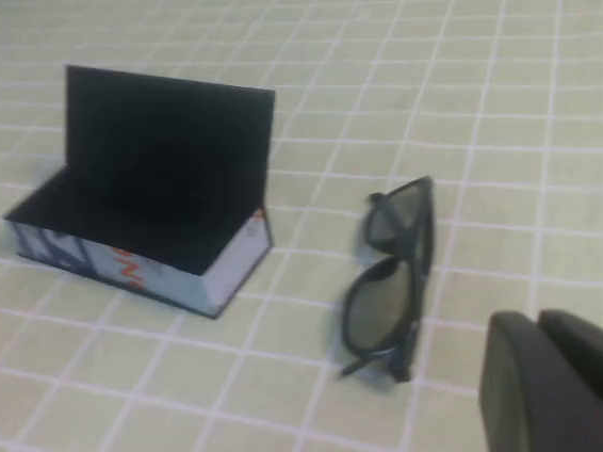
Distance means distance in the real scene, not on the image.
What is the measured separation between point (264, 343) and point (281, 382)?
0.029 m

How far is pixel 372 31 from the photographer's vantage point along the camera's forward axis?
0.630 meters

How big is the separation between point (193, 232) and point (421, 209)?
0.461 feet

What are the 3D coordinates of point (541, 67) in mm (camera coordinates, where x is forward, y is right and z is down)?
(529, 192, -126)

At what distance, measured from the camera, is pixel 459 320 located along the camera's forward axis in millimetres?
358

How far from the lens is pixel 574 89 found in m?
0.499

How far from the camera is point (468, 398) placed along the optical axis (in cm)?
32.1

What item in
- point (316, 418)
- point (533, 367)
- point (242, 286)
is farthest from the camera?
point (242, 286)

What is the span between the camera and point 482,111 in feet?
1.643

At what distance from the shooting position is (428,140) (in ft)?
1.592

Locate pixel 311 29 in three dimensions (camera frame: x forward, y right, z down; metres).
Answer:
(0.658, 0.010, -0.197)

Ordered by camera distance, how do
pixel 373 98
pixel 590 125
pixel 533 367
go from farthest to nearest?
pixel 373 98
pixel 590 125
pixel 533 367

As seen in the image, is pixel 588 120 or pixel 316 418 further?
pixel 588 120

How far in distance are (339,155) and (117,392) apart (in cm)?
23.9

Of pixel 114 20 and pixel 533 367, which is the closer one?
pixel 533 367

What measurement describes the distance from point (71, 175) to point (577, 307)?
334 mm

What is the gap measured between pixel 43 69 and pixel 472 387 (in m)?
0.573

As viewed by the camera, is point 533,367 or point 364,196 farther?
point 364,196

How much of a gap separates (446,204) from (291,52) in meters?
0.273

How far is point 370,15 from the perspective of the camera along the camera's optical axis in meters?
0.656

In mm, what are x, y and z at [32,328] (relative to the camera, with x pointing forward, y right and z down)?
(396, -166, 63)

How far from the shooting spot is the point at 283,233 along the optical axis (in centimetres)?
43.4

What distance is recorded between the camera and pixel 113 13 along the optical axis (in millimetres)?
788
